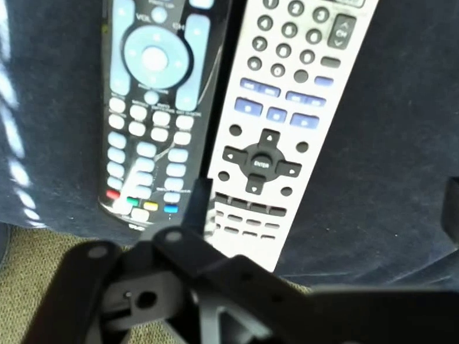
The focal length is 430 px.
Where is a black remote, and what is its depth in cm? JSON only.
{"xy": [155, 59], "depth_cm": 16.7}
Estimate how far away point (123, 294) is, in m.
0.11
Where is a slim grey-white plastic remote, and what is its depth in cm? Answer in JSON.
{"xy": [290, 81], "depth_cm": 18.8}
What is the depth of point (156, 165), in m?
0.20
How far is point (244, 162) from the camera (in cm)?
21.0
